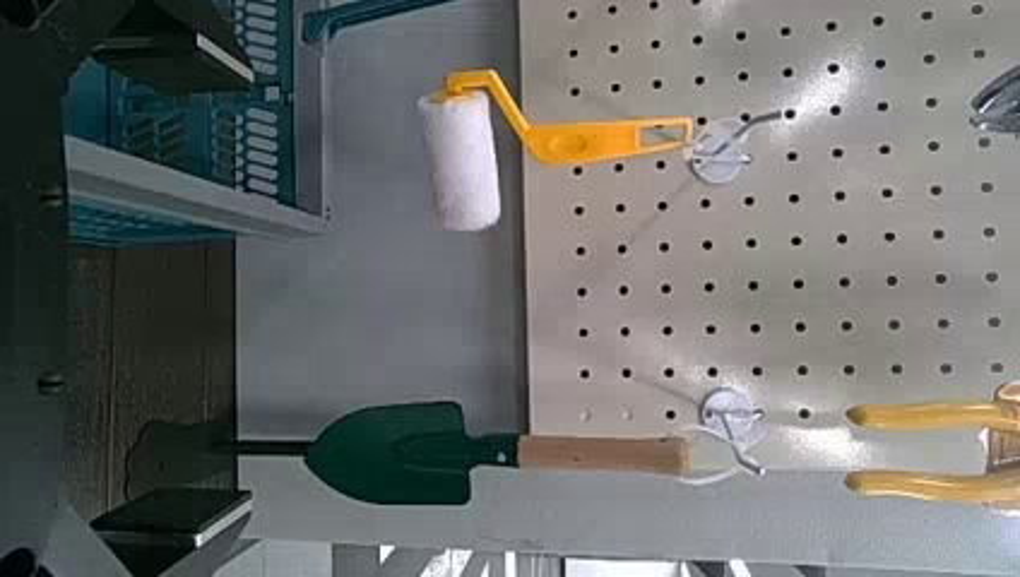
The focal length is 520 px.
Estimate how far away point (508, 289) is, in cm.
40.7
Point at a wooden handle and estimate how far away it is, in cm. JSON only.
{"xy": [564, 453], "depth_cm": 27.7}
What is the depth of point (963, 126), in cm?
33.6
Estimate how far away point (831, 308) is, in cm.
34.5
